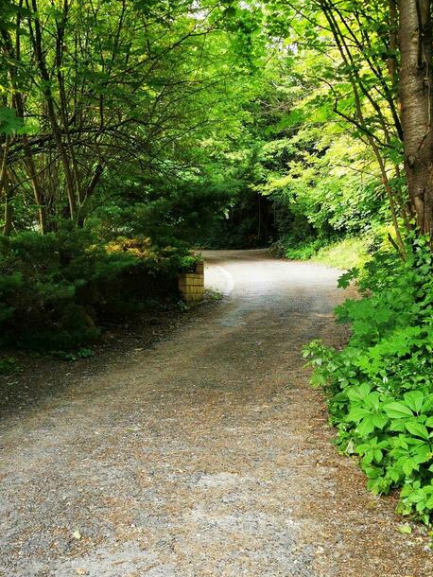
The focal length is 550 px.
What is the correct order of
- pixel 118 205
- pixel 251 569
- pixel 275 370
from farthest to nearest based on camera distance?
pixel 118 205, pixel 275 370, pixel 251 569

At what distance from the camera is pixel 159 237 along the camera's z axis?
968 cm

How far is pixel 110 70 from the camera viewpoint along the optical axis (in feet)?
25.2

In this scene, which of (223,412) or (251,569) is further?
(223,412)

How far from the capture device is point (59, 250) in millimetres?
7233

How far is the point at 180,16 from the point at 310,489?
7244 millimetres

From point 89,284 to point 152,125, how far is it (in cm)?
316

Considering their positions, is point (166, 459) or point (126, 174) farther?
point (126, 174)

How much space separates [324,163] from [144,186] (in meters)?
6.70

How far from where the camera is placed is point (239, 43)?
742 centimetres

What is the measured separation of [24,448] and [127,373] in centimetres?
226

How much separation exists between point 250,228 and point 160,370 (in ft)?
77.5

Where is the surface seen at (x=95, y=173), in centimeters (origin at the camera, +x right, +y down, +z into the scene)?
(-210, -198, 929)

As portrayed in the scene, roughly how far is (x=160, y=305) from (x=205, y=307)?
1.02 meters

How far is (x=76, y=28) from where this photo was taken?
8.17m

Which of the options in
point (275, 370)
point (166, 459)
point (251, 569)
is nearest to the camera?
point (251, 569)

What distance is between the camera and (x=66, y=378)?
6233 mm

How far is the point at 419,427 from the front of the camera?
3.27 m

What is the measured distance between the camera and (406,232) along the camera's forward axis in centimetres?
526

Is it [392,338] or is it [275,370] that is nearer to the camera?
[392,338]

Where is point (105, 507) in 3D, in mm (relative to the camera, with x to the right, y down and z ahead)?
(-697, 1363, 3414)

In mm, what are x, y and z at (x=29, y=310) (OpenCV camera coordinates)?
(-2367, 281, 6786)

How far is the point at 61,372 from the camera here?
6.48 meters
